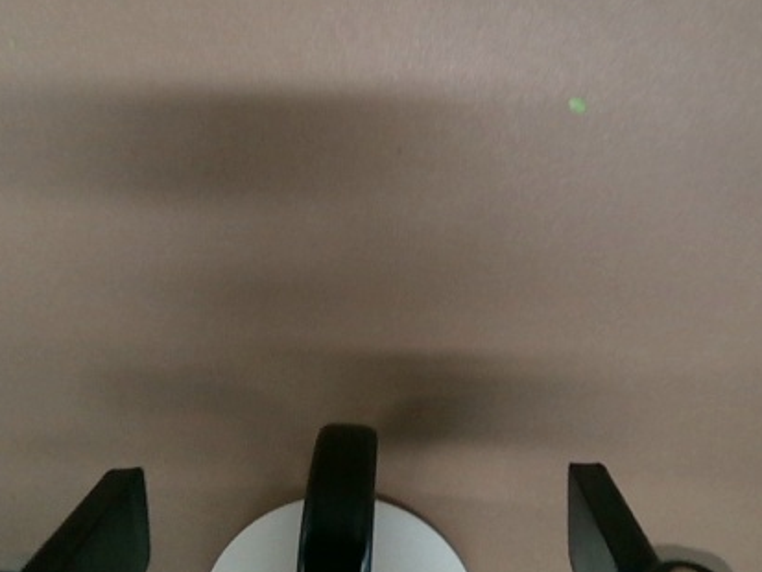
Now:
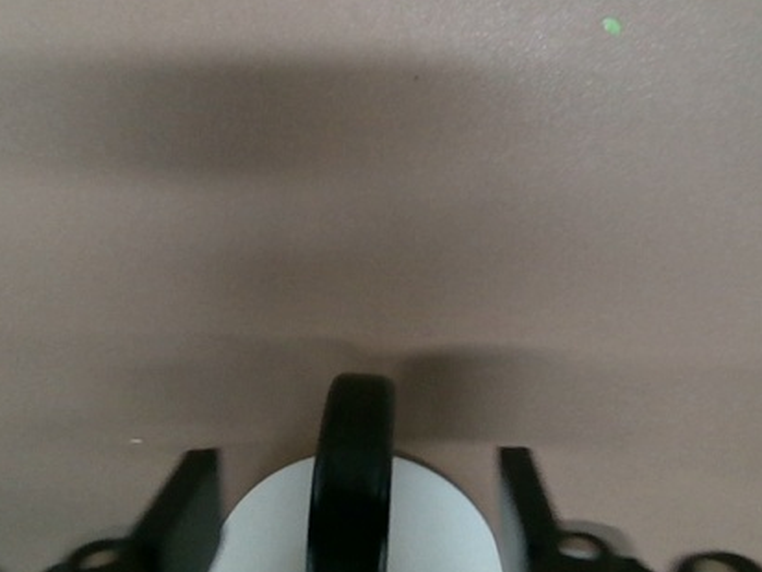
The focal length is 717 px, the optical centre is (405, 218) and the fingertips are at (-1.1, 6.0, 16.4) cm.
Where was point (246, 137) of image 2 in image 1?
[231, 163]
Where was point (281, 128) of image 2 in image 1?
[265, 156]
